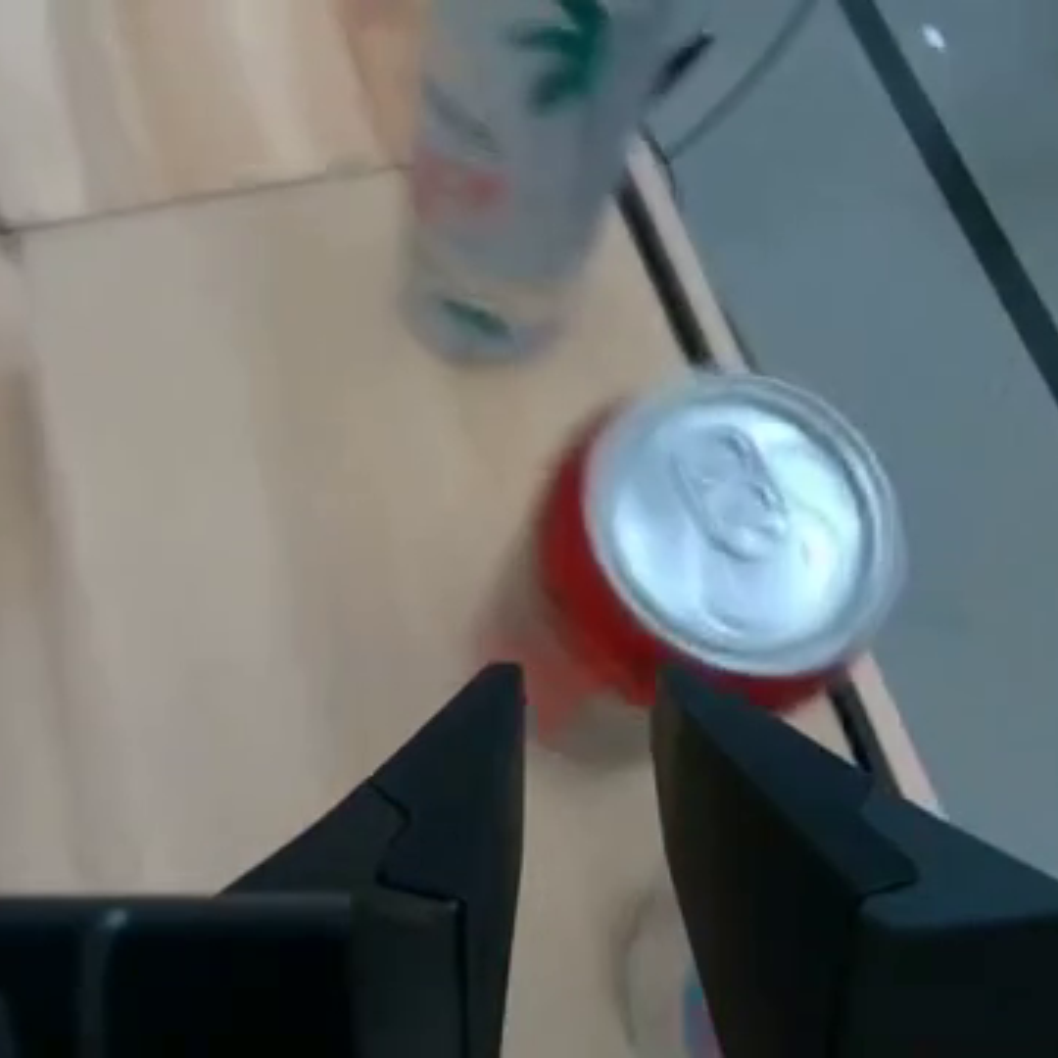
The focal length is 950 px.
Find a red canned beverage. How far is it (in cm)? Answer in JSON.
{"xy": [721, 548], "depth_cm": 16.0}
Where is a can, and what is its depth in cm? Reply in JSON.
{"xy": [545, 69], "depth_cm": 19.5}
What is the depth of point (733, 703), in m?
0.092
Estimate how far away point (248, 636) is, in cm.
26.7
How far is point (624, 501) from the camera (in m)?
0.161
